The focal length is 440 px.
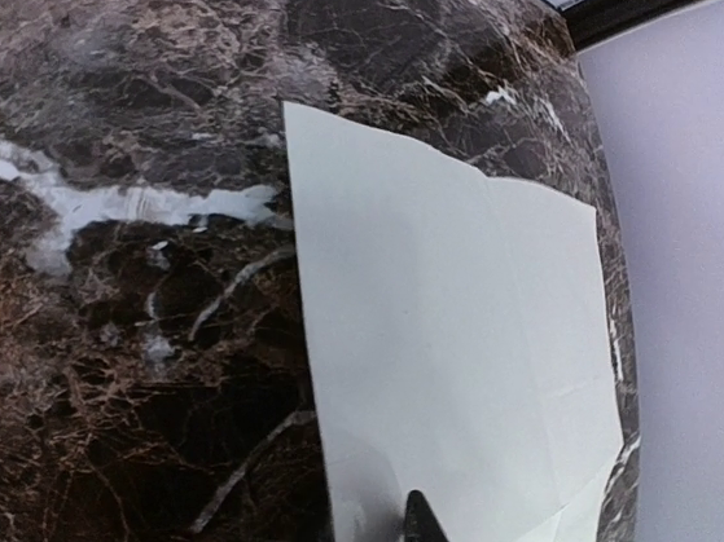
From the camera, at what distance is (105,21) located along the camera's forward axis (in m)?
0.09

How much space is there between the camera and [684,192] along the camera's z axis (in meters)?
0.27

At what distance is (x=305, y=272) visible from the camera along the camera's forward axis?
0.380 feet

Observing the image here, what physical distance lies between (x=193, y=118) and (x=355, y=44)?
2.59 inches

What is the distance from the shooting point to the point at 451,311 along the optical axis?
0.14m

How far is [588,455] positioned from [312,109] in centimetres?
20.1

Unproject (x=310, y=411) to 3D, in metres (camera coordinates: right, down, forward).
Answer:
(-0.014, 0.037, 0.112)

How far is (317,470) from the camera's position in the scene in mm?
111

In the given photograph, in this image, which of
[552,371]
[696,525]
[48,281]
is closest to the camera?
[48,281]

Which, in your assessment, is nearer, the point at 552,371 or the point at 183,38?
the point at 183,38

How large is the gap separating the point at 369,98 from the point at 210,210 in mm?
67

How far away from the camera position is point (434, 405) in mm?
134

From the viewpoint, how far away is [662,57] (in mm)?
269

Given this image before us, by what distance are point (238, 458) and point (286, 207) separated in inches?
2.59

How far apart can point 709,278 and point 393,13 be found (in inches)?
11.20

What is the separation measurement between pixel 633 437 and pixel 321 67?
27.0 centimetres

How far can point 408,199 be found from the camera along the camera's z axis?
14.0 centimetres

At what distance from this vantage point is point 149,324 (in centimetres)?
9.2

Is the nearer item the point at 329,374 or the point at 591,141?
the point at 329,374

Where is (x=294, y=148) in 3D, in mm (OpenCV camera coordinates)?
(-19, -34, 120)

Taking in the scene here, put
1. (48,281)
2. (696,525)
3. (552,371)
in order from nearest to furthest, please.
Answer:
(48,281)
(552,371)
(696,525)

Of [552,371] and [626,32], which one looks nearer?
[552,371]

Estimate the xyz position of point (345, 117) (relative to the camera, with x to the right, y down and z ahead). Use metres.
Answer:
(-0.005, -0.048, 0.132)
